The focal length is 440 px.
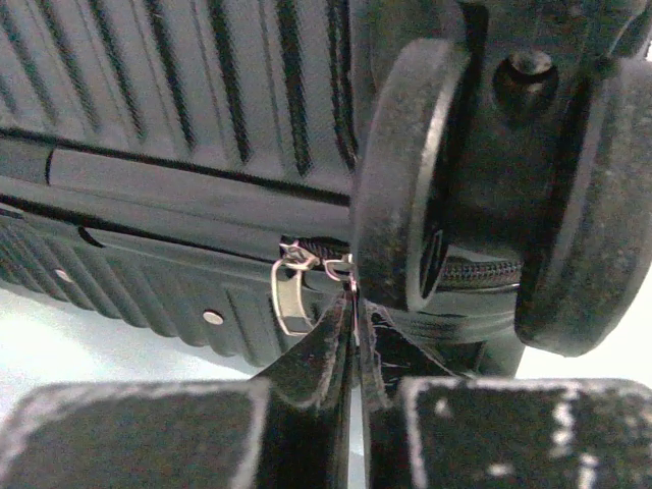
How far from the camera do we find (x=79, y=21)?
0.437ft

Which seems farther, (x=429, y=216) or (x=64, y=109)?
(x=64, y=109)

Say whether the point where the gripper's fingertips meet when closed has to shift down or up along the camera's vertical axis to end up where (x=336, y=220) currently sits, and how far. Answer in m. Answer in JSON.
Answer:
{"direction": "up", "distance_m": 0.025}

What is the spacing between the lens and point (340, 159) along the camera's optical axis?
126 mm

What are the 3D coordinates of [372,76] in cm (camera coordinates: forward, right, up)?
(11.1, 1.2, 4.3)

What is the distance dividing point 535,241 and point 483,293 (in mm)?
75

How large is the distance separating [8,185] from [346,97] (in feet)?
0.489

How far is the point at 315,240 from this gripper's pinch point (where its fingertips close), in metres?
0.025

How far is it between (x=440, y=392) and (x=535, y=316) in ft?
0.127

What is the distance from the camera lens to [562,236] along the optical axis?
2.28 inches

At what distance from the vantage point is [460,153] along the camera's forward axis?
7.2 centimetres

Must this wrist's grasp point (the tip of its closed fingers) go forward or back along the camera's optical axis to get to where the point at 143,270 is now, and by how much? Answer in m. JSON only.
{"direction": "forward", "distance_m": 0.047}

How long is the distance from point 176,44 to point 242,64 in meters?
0.021

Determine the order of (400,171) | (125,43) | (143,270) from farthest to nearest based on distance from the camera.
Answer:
(143,270)
(125,43)
(400,171)

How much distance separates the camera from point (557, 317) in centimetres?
6.2

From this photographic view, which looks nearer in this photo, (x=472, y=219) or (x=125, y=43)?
(x=472, y=219)

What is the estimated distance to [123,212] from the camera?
16.6 cm

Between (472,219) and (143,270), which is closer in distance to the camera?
(472,219)

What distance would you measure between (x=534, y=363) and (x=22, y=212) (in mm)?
268

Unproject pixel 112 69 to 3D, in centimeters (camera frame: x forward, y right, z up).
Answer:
(13.8, -6.4, 5.3)

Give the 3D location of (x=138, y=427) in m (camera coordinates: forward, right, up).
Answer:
(0.033, -0.014, -0.013)

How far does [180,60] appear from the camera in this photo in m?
0.128

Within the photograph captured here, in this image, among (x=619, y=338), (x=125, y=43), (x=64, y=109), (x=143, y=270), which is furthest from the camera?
(x=619, y=338)

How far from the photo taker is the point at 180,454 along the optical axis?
0.032m

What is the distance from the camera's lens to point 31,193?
181mm

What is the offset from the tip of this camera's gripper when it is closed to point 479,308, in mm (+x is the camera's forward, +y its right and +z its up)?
(-4, 42, -4)
